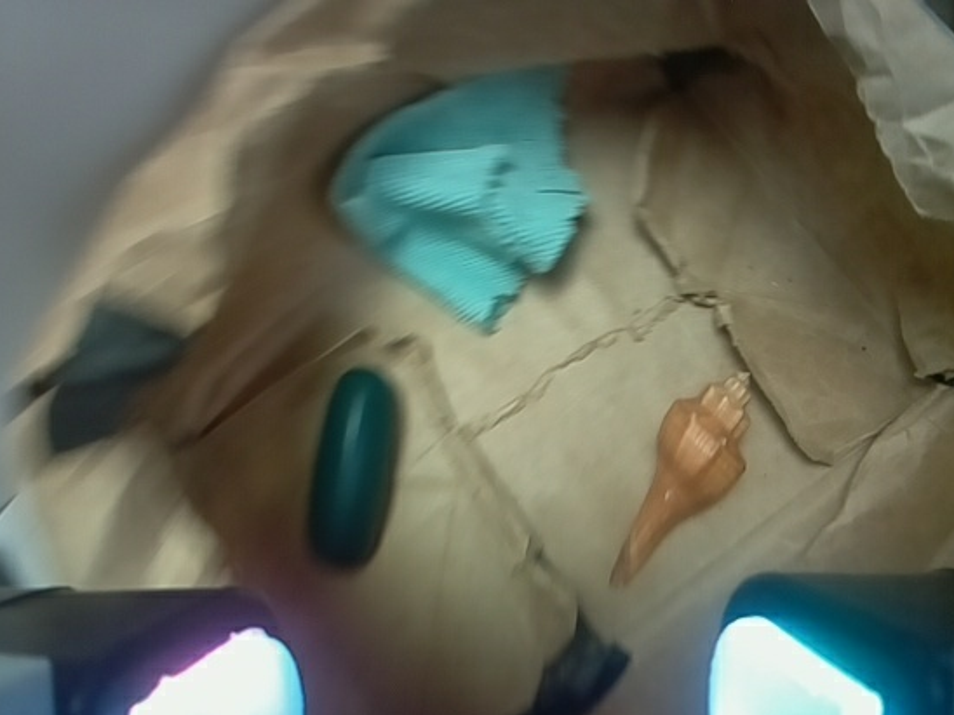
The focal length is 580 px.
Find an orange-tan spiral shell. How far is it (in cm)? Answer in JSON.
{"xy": [690, 472], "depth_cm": 19.2}
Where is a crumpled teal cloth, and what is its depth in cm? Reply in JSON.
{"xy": [470, 188], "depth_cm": 19.0}
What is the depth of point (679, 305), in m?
0.220
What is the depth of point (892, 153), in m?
0.129
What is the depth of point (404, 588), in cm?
21.4
